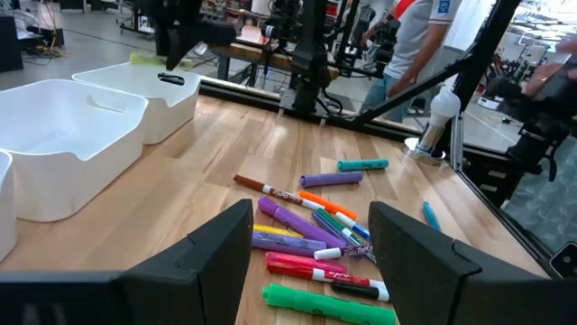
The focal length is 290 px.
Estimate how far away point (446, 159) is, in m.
0.708
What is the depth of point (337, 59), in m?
1.892
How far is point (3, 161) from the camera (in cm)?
22.8
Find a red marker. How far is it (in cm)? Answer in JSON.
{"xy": [299, 271], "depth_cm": 28.9}
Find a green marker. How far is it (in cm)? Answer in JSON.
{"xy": [352, 311], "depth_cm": 25.4}
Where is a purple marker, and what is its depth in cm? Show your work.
Position in the image: (291, 220)
Edge pixels: (258, 201), (338, 247)
Span in pixels = sqrt((338 - 258)^2 + (247 - 201)^2) = 92 px
True span ≈ 11.4 cm
Depth = focal length * true span / span in pixels = 290 * 11.4 / 92 = 35.9 cm
